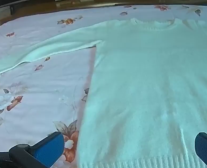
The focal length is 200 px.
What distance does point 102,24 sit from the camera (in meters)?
0.687

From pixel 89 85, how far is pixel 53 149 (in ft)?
1.108

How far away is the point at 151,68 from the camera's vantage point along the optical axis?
0.467m

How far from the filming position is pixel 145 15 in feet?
2.357

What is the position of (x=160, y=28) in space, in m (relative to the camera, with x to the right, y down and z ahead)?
(0.186, -0.187, 0.624)

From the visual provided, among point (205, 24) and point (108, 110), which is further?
point (205, 24)

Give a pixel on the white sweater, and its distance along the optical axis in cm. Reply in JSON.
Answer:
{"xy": [157, 88], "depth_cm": 41.3}

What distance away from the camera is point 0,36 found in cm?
75.0

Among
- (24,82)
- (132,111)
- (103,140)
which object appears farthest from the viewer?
(24,82)

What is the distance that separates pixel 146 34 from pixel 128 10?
234 mm

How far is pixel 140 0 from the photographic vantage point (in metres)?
1.079

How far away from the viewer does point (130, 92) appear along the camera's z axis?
16.48 inches

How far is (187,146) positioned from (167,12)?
59.2 cm

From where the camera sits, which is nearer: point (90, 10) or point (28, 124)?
point (28, 124)

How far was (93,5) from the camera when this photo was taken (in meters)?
1.149

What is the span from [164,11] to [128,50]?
334mm

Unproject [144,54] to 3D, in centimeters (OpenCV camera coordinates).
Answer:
(10.7, -7.9, 51.5)

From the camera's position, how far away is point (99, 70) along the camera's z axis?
1.600ft
